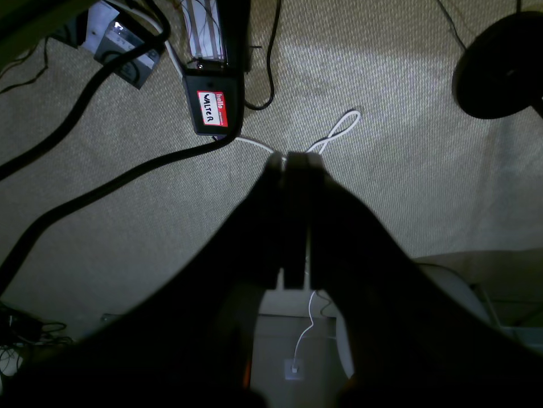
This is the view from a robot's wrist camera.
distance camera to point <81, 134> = 73.3 cm
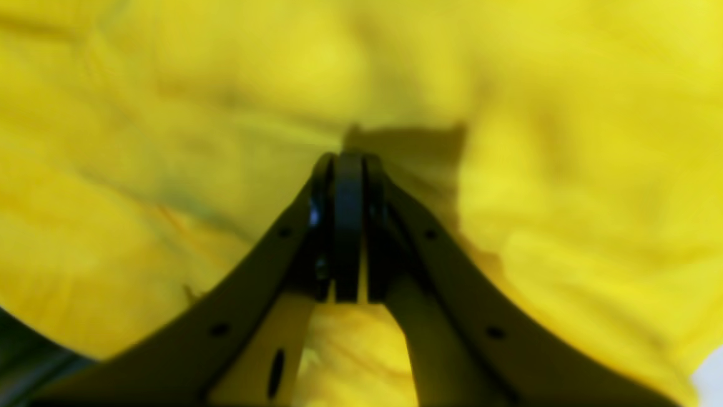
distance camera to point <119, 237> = 16.0 cm
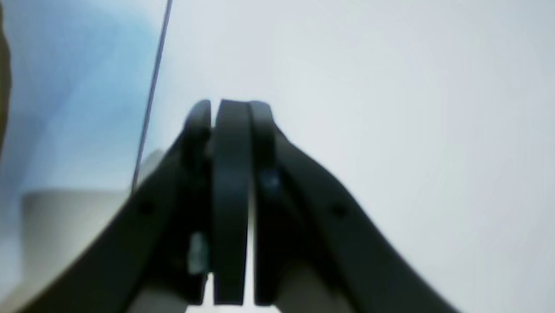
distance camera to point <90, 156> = 17.2 cm
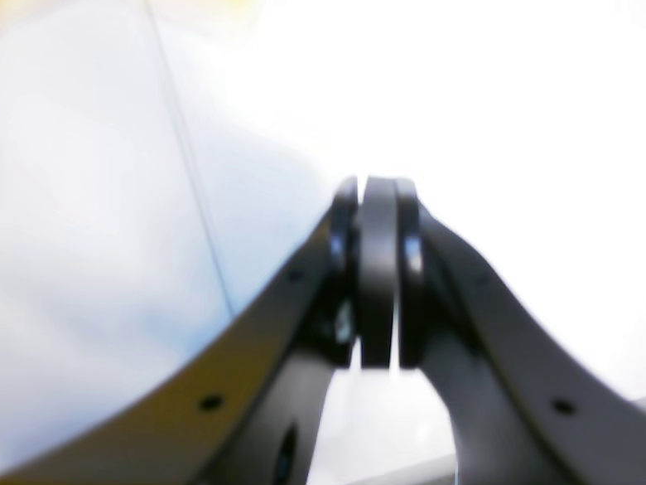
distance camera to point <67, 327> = 22.0 cm
